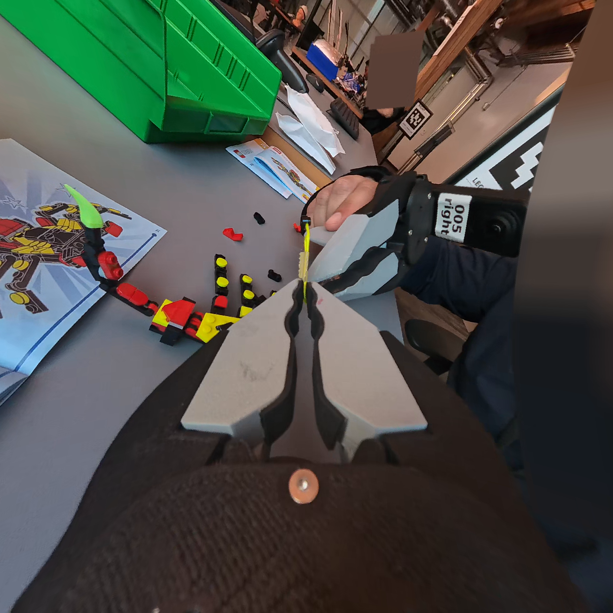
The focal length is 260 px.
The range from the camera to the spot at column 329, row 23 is 2.151 metres.
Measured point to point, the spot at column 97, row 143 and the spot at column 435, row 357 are 0.573 metres apart.
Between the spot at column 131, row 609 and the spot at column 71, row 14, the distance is 0.369 metres.
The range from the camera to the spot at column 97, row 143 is 0.219 metres.
